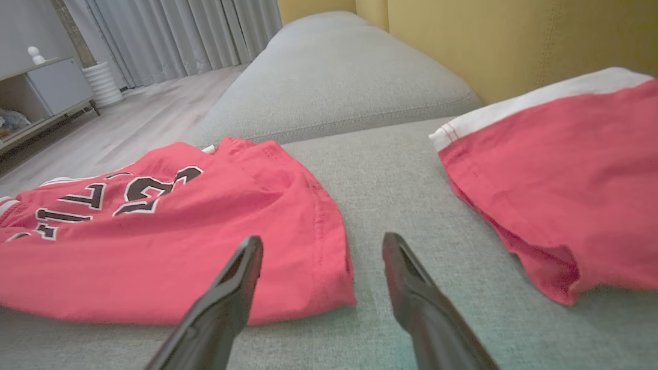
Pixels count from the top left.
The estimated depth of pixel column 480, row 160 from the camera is 20.7 centimetres.
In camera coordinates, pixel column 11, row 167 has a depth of 181.5 centimetres.
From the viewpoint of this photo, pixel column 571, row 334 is 11.8 centimetres away.
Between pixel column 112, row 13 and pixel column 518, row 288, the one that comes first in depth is pixel column 518, row 288.
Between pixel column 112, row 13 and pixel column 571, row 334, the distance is 421.7 centimetres.
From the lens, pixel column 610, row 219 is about 13.6 centimetres away.
